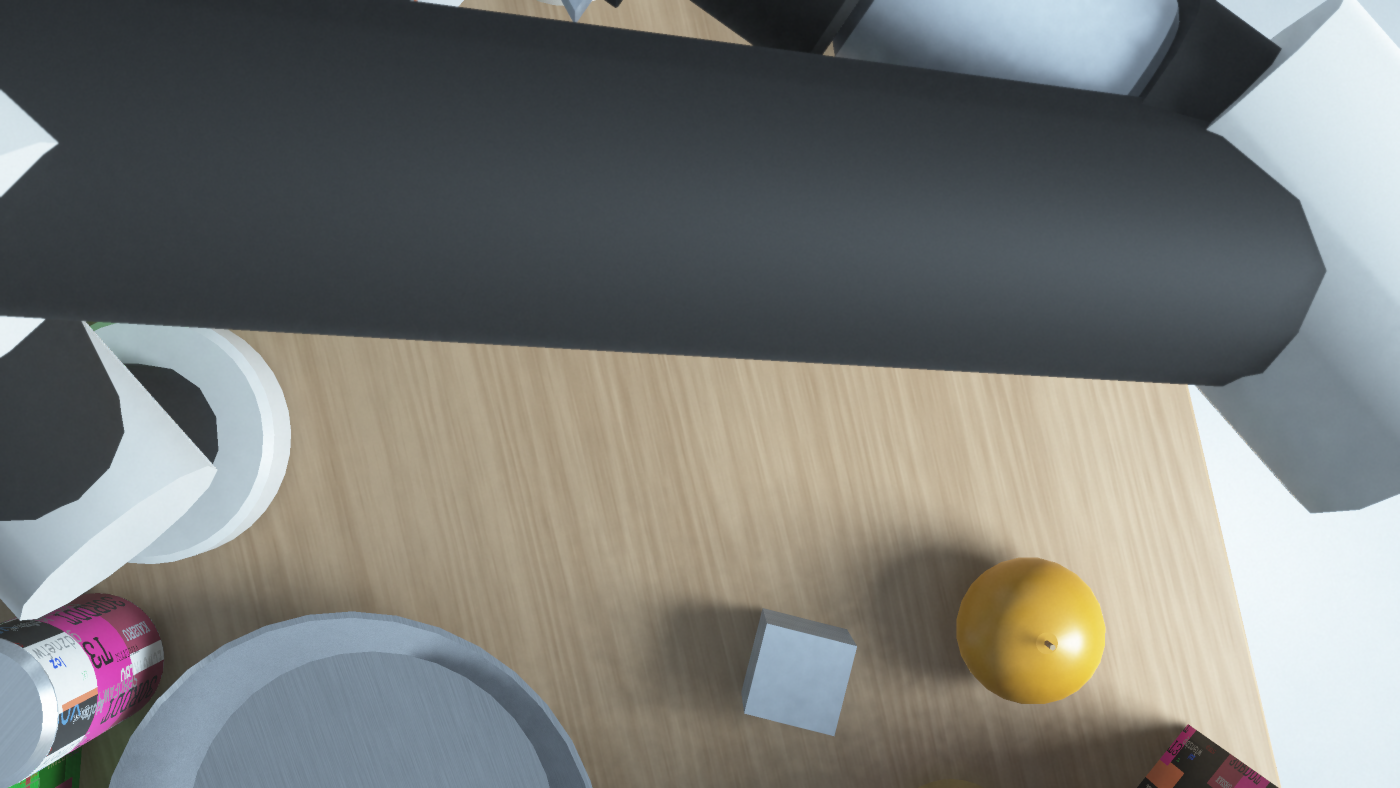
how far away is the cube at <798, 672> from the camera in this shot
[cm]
64.4 centimeters

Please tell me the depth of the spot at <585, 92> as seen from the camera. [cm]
26.9 centimeters

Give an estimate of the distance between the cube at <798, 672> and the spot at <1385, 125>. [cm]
39.5 centimeters

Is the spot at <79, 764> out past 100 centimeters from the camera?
no

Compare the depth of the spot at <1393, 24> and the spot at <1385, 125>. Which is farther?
the spot at <1393, 24>

